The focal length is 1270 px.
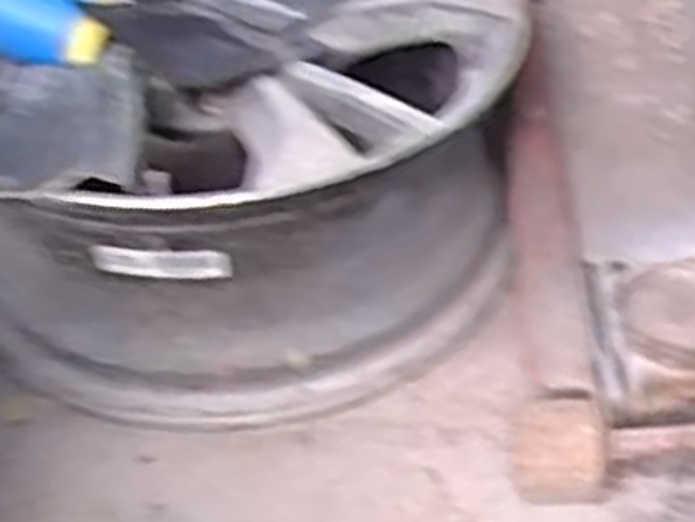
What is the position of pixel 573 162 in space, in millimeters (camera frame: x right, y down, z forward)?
(167, -73, 932)

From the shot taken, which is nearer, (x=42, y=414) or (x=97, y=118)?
(x=97, y=118)

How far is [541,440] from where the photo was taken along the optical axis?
29.93 inches

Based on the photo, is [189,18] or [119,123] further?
[189,18]

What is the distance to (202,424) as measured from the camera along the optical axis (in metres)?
0.838

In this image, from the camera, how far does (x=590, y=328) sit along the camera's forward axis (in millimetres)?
827

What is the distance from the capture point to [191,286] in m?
0.807

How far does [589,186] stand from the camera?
91.6 cm

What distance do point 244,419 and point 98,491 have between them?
102mm

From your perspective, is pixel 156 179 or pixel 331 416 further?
pixel 331 416

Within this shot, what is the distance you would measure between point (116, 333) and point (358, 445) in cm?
17.4

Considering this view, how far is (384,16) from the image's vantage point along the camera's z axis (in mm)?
883

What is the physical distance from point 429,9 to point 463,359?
0.808ft

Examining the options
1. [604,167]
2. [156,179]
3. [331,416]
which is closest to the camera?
[156,179]

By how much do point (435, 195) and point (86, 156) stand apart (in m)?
0.247

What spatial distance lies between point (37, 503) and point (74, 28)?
299 millimetres

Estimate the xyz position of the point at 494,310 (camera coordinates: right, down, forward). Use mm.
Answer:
(107, 36, 918)

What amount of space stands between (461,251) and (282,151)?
0.202 metres

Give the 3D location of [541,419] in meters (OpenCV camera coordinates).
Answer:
(0.119, 0.097, 0.767)

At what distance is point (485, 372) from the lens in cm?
87.3

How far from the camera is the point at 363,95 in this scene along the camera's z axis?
804 millimetres

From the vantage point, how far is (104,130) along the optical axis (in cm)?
76.0

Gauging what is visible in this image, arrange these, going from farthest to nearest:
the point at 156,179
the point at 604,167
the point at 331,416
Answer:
the point at 604,167
the point at 331,416
the point at 156,179
